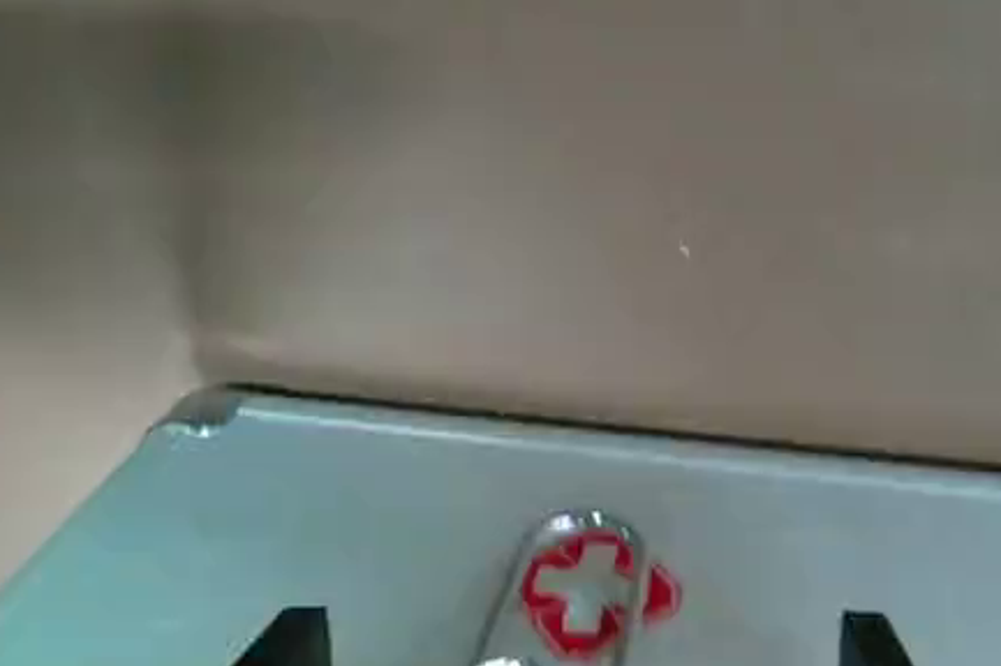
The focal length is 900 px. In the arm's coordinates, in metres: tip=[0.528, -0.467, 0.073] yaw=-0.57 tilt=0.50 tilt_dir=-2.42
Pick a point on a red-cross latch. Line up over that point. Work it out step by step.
Red-cross latch: pixel (597, 593)
Spot straight below the gripper: (590, 627)
Gap right in the image ≈ -0.002 m
Gap up in the image ≈ -0.011 m, after correcting for the viewing angle (in raw pixels, the point is above the landing spot)
Image right, in the arm's axes = (cos(yaw), sin(yaw)) = (cos(-0.57), sin(-0.57)) = (0.842, -0.540)
Image up, in the arm's axes = (-sin(yaw), cos(yaw)) = (0.540, 0.842)
Move = gap right × image right + gap up × image up = -0.002 × (0.842, -0.540) + (-0.011) × (0.540, 0.842) = (-0.008, -0.008) m
Target = tip + move = (0.528, -0.467) + (-0.008, -0.008) = (0.520, -0.475) m
Distance to move = √((-0.008)² + (-0.008)²) = 0.011 m
Lined up to begin with (within 0.02 m)? 0.011 < 0.02, so yes
